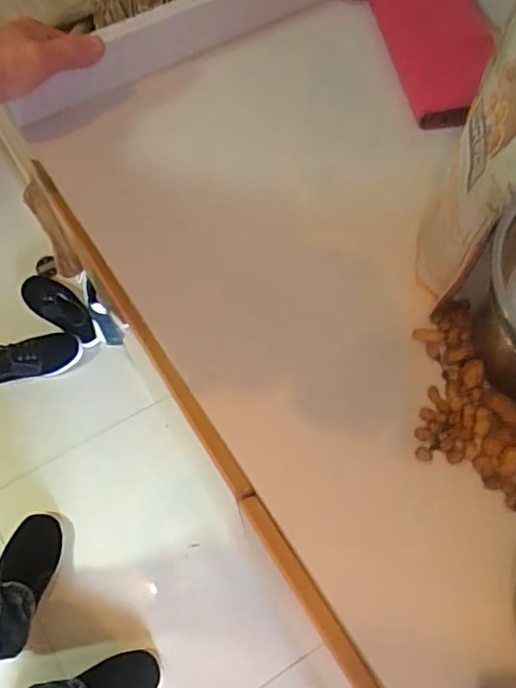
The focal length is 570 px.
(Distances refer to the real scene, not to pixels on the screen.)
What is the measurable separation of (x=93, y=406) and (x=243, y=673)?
0.65 meters

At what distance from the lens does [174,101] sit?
49.7 cm

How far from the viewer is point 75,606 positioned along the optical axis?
104.7 centimetres

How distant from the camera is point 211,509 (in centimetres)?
114.4

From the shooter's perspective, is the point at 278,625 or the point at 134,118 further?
the point at 278,625

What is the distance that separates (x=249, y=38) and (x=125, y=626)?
0.99 metres

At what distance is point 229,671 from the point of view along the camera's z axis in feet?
3.31

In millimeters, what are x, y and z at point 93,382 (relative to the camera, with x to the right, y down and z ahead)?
(-376, 93, 1324)

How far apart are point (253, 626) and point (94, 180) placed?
34.89 inches

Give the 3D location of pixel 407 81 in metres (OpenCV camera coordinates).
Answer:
(0.169, -0.292, 0.658)

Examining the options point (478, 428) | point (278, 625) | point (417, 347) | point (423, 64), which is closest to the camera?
point (478, 428)

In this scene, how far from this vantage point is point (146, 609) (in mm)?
1077

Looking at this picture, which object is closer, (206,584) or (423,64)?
(423,64)

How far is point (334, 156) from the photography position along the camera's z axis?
1.589 feet

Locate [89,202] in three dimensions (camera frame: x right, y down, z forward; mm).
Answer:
(-142, -117, 502)

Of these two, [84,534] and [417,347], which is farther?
[84,534]

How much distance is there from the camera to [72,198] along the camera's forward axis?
1.651ft

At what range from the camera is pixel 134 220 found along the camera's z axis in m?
0.50

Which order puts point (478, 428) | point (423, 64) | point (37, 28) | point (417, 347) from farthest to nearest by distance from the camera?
point (423, 64) → point (37, 28) → point (417, 347) → point (478, 428)

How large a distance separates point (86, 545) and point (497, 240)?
41.81 inches

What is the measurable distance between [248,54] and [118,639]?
3.249 ft

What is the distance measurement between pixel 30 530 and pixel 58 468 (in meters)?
0.14

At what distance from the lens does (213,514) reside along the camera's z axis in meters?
1.14
